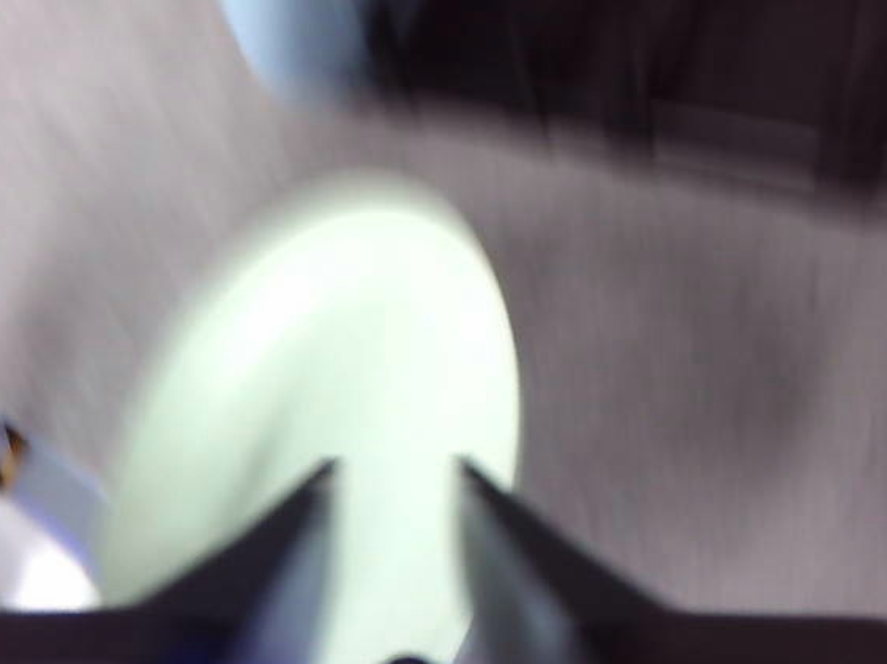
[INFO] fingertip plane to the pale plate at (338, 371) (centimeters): 15.7
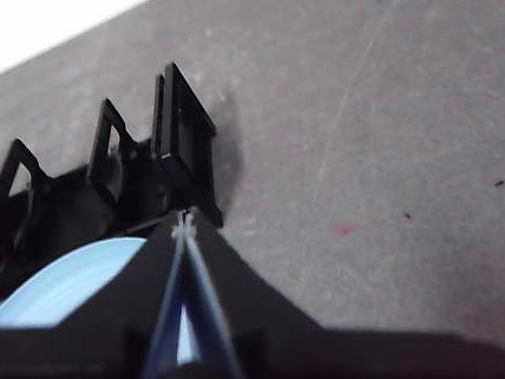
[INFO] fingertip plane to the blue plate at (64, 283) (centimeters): 20.5
